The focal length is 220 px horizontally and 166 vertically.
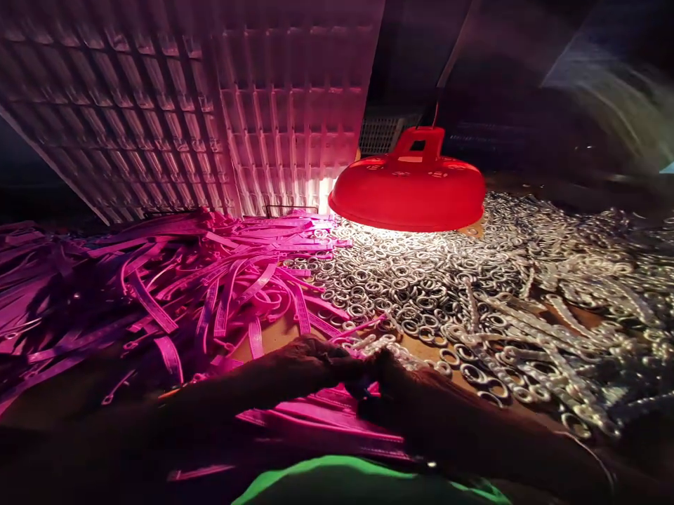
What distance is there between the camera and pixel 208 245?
480 millimetres

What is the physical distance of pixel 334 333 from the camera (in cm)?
39.2

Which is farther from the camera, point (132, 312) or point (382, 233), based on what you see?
point (382, 233)

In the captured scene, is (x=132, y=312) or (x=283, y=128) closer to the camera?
(x=132, y=312)

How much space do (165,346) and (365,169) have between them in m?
0.503

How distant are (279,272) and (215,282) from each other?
0.137 m

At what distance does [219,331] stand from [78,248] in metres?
0.427

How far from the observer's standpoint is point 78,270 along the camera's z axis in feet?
1.293

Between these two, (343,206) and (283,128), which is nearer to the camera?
(343,206)

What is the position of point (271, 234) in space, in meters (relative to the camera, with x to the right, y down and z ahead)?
(-0.173, -0.063, 0.548)

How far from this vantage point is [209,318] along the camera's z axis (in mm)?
356

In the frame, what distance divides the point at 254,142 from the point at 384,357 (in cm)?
55.1

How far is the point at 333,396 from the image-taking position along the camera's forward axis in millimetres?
263

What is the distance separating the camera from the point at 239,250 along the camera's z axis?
47.2 cm

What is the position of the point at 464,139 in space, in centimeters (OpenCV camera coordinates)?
(115.4, -139.9, 221.8)

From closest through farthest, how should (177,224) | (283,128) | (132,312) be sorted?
(132,312), (283,128), (177,224)

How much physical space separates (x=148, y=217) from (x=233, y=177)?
11.51 inches

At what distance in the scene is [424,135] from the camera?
343 millimetres

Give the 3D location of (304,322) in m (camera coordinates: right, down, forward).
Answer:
(-0.064, 0.172, 0.402)

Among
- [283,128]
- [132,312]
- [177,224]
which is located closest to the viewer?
[132,312]

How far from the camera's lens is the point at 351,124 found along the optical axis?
1.477ft

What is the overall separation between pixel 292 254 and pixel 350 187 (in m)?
0.258

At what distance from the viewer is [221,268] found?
0.419 metres
